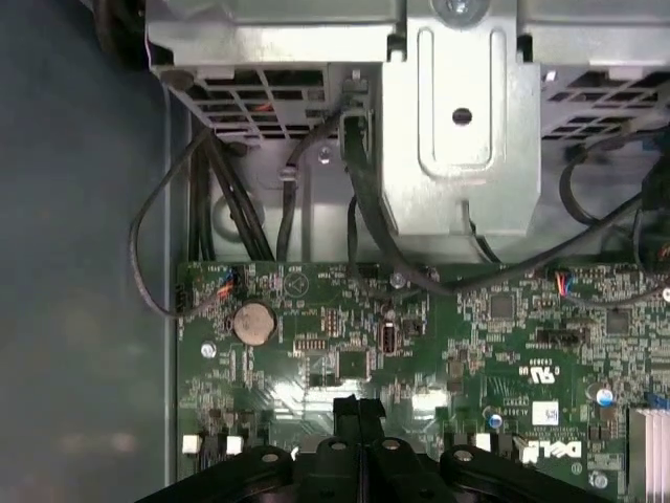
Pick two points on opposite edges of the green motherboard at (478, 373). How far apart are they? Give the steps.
Real size ≈ 24.1 cm
Opposite edges: (178, 333), (648, 397)
Size in the image = √((648 − 178)² + (397 − 333)²) = 474 px
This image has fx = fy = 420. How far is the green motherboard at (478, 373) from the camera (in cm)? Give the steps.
Depth = focal length × real size ÷ size in the image = 420 × 24.1 ÷ 474 = 21.4 cm
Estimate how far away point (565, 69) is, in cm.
13.2
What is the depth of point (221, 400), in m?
0.211
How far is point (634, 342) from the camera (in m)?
0.208
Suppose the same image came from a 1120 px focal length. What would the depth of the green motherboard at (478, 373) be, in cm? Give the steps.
Depth = focal length × real size ÷ size in the image = 1120 × 24.1 ÷ 474 = 56.9 cm
